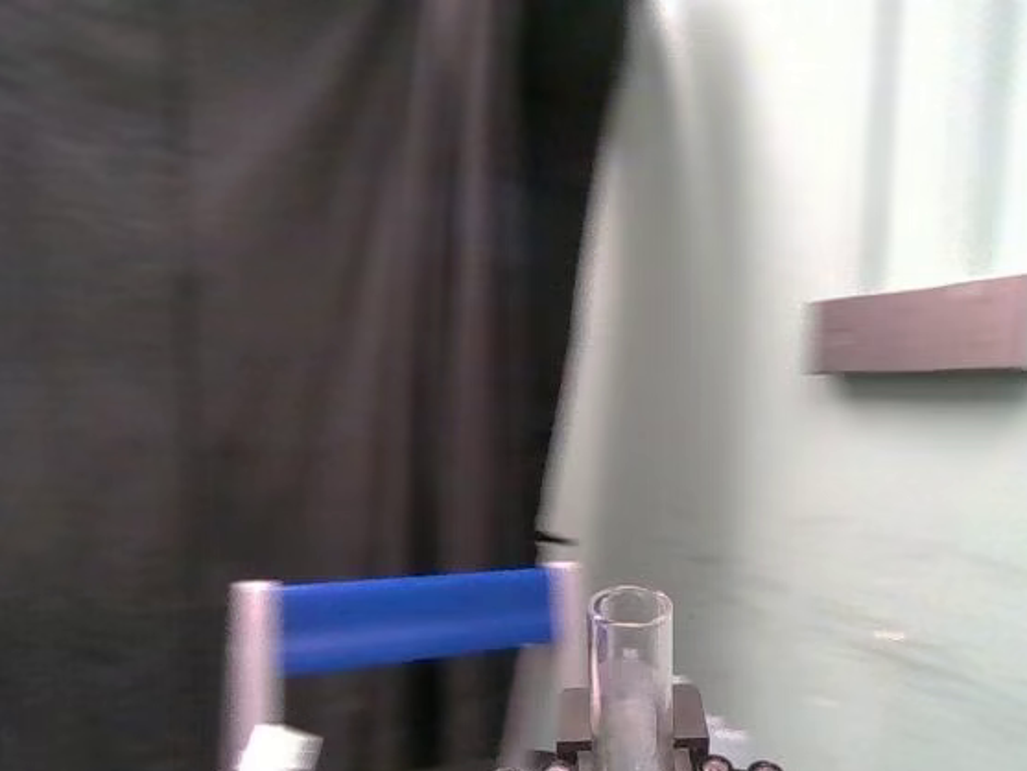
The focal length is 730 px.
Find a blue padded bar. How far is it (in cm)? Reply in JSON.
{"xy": [340, 626], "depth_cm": 58.7}
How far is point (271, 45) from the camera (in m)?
1.14
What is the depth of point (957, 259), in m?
0.81
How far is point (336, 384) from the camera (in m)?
1.20
